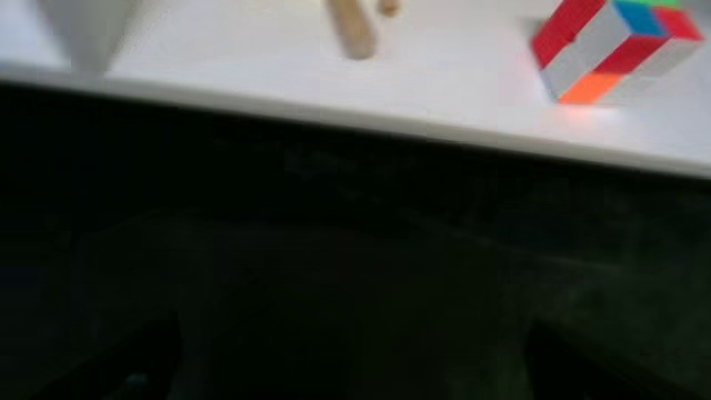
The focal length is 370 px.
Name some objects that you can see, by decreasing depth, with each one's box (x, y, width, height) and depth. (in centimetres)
small wooden piece: [328, 0, 47, 59]; 19.6 cm
colorful puzzle cube: [531, 0, 172, 104]; 18.9 cm

